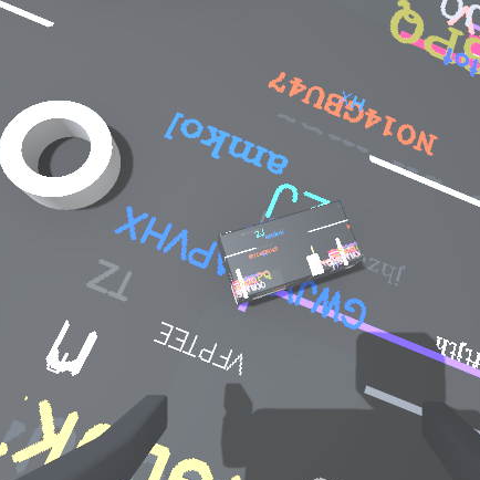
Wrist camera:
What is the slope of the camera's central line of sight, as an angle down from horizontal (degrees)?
75°
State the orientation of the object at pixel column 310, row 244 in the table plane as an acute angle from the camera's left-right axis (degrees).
18°
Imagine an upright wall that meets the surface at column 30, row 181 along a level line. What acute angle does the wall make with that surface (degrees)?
90°
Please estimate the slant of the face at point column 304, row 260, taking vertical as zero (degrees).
90°
